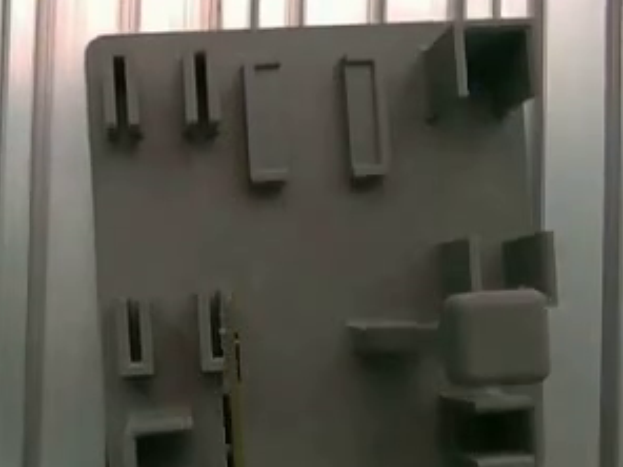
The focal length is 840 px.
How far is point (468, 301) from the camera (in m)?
0.258
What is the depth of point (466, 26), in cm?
36.0
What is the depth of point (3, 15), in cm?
39.7
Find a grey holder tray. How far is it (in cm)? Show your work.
Location: (327, 181)
Edge pixels: (97, 269), (551, 244)
Span in the image = √((551 - 97)² + (269 - 244)²) = 455 px
True span ≈ 20.1 cm
Depth = focal length × true span / span in the image = 840 × 20.1 / 455 = 37.1 cm
